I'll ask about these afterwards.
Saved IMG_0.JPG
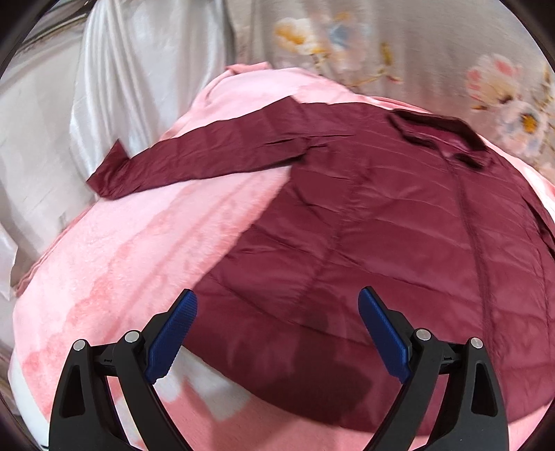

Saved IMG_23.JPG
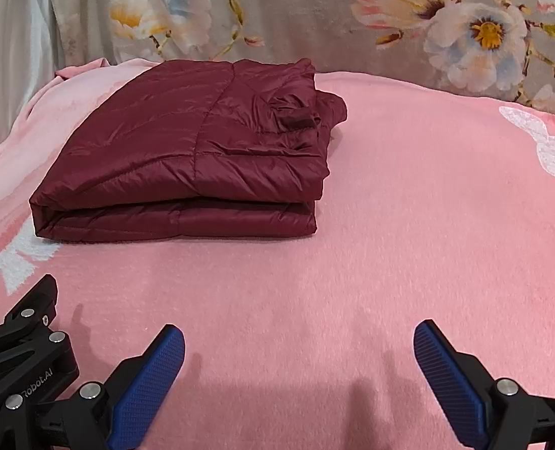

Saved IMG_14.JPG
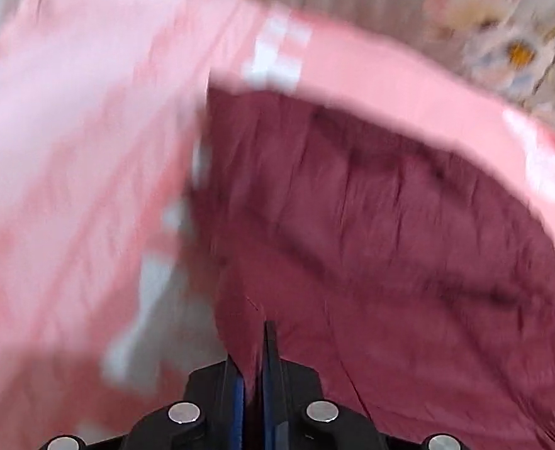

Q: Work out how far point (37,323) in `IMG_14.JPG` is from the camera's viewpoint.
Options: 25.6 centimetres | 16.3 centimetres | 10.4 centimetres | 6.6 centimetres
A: 25.6 centimetres
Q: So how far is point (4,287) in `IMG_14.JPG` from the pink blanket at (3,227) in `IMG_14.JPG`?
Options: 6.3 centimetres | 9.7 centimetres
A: 6.3 centimetres
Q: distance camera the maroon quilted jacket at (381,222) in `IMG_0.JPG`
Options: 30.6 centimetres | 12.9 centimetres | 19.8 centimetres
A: 19.8 centimetres
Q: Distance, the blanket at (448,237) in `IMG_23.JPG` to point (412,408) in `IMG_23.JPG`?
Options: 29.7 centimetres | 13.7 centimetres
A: 13.7 centimetres
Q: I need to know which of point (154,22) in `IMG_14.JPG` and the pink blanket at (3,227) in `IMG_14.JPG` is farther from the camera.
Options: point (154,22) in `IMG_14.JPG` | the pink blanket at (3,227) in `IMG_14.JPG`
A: point (154,22) in `IMG_14.JPG`
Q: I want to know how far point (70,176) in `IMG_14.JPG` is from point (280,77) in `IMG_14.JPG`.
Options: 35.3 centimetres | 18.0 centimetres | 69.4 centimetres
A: 35.3 centimetres
